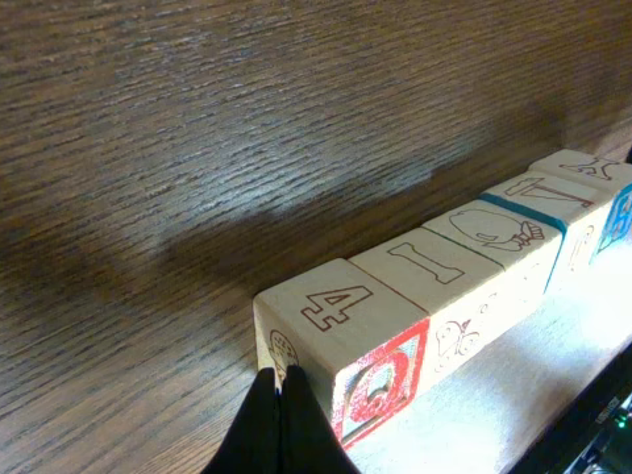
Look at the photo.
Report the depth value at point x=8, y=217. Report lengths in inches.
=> About 2.5 inches
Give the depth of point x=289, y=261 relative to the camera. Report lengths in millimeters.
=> About 107 millimeters
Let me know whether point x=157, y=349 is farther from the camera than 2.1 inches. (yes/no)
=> Yes
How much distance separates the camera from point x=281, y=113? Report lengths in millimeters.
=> About 87 millimeters
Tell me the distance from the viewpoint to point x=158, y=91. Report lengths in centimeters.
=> About 7.0 centimeters
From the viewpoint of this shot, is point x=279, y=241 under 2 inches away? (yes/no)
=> No
